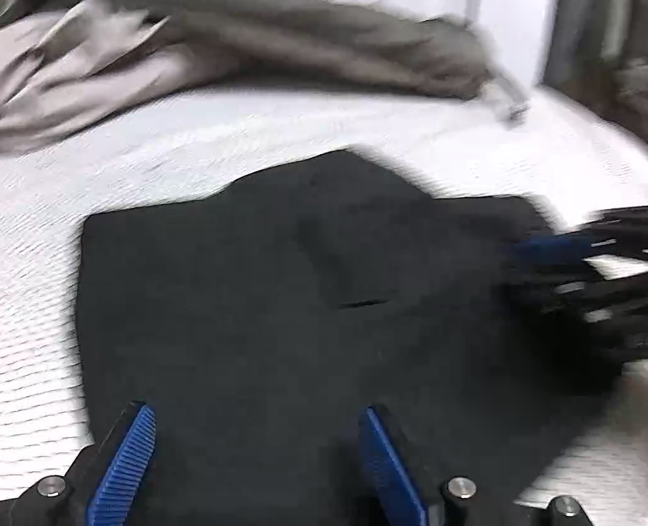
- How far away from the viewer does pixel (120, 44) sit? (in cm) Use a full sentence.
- The depth of pixel (120, 44) is 47.5 cm.
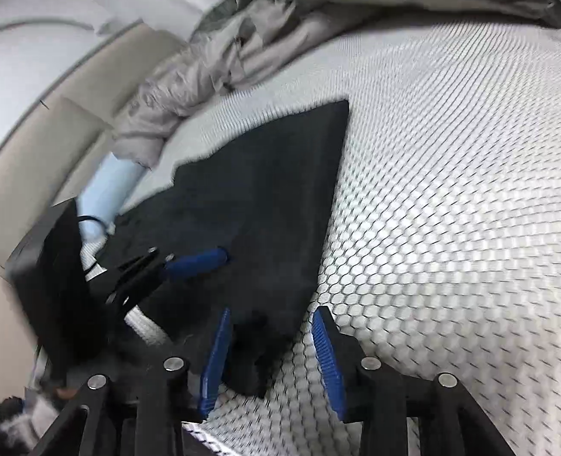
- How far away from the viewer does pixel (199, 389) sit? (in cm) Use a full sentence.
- The depth of pixel (199, 389) is 6.6 cm.
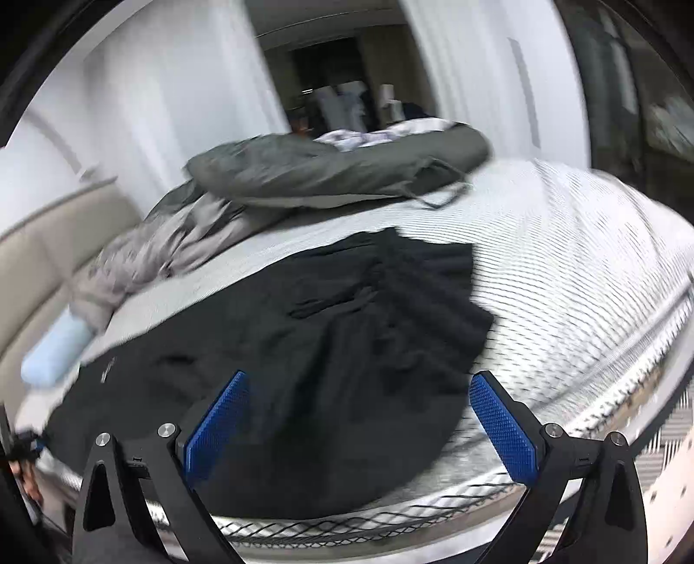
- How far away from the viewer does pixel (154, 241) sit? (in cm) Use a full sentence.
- The depth of pixel (154, 241) is 79.0 cm.
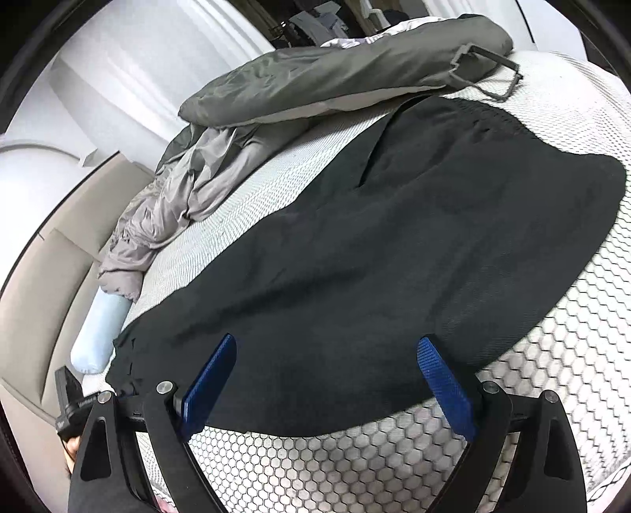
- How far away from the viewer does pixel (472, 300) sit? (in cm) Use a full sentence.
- The depth of pixel (472, 300) is 12.8 cm.
